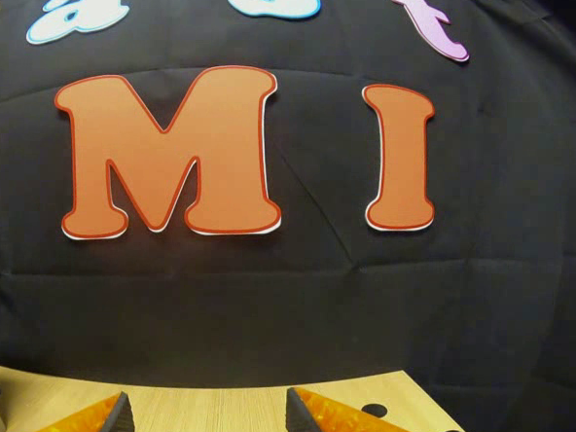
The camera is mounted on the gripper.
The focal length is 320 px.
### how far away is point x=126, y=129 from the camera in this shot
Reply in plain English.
The range from the camera to point x=126, y=129 is 439mm.

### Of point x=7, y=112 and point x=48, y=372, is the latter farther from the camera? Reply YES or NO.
YES

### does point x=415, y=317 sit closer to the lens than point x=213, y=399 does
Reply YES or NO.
NO

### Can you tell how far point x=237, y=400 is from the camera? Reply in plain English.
From the viewpoint of this photo, point x=237, y=400 is 543mm away.

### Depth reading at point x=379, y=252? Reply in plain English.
The z-distance from the camera to point x=379, y=252 is 584mm.

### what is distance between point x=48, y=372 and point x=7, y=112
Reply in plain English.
distance from point x=48, y=372 to point x=7, y=112 is roughly 651mm

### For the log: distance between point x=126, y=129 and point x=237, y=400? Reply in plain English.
Between point x=126, y=129 and point x=237, y=400, the distance is 630mm.

